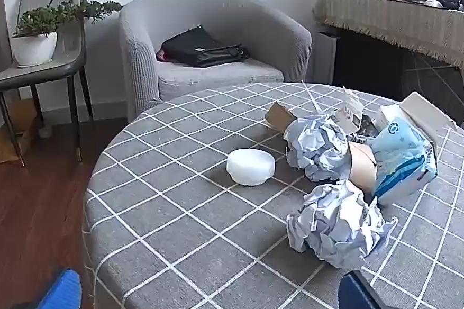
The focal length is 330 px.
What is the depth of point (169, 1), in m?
1.38
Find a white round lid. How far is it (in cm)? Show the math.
Position in the image: (251, 165)
Endpoints: (226, 167), (275, 167)
Span in pixels = 275 - 226 = 49 px
Physical span ≈ 4.0 cm
Depth = focal length * physical span / span in pixels = 330 * 4.0 / 49 = 26.9 cm
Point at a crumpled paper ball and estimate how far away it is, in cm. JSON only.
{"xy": [337, 232], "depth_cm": 17.2}
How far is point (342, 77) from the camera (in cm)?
152.5
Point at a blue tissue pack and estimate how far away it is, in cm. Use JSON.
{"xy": [403, 157], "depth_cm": 22.2}
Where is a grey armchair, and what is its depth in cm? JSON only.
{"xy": [215, 41], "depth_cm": 138.8}
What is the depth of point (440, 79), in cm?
126.1
